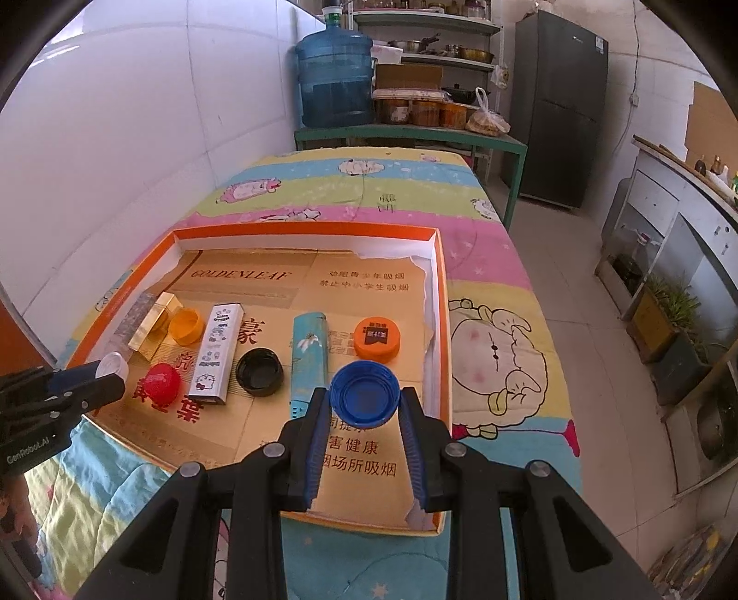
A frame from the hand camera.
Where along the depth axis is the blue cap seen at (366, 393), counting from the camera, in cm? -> 12.8 cm
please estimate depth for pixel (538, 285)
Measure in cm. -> 102.3 cm
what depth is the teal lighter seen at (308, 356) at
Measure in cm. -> 16.9 cm
